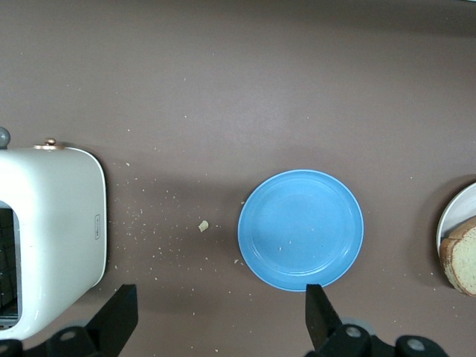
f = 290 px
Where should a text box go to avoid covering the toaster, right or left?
right

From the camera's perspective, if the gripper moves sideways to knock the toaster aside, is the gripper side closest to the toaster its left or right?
left

